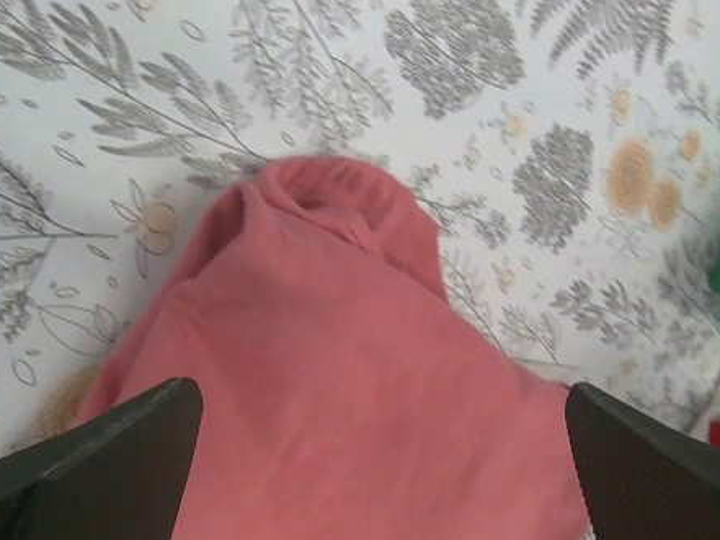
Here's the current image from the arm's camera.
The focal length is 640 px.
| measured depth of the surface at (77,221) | 20.4 centimeters |
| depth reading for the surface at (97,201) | 20.6 centimeters |
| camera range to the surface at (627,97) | 33.5 centimeters |
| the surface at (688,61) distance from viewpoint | 35.7 centimeters |
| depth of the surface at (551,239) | 32.4 centimeters |
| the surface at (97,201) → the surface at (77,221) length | 0.9 centimeters |
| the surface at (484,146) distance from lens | 28.8 centimeters |
